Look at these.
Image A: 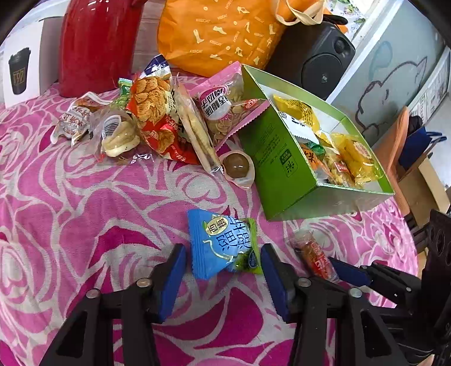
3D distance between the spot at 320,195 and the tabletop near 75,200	191mm
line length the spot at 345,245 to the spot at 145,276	226mm
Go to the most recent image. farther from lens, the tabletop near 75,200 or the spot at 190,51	the spot at 190,51
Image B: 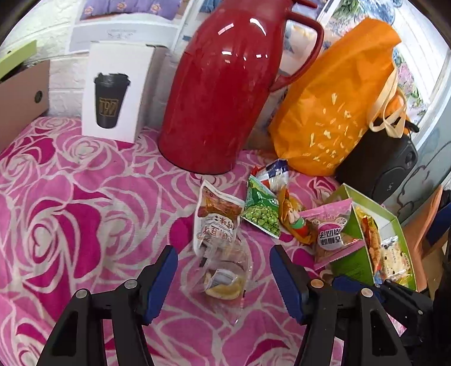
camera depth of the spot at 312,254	226mm
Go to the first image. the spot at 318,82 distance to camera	297mm
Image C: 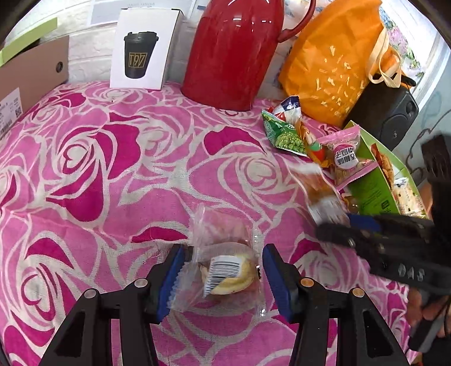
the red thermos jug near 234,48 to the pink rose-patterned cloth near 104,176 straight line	237mm
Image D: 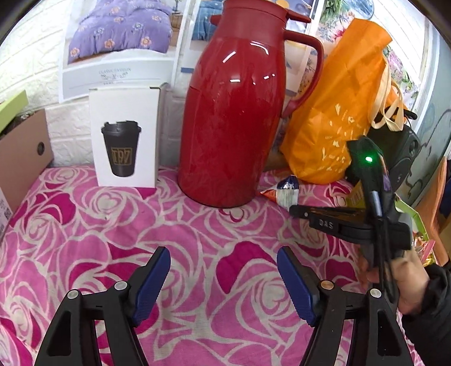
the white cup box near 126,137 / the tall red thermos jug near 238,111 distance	143mm
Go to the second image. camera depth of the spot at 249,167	306mm
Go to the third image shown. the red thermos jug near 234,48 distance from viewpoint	213mm
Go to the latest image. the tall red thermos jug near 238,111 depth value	198mm
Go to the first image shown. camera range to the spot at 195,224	118mm
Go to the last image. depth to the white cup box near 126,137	204mm
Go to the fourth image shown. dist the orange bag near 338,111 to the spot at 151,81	306mm
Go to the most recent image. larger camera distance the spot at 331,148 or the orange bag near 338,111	the spot at 331,148
